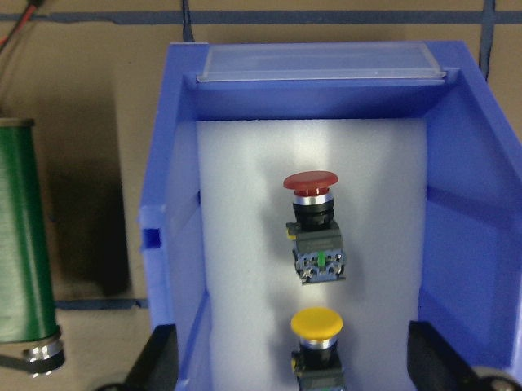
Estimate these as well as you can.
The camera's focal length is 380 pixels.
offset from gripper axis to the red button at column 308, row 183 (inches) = 0.7 to the right, 2.3 up
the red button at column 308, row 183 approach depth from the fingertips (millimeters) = 100
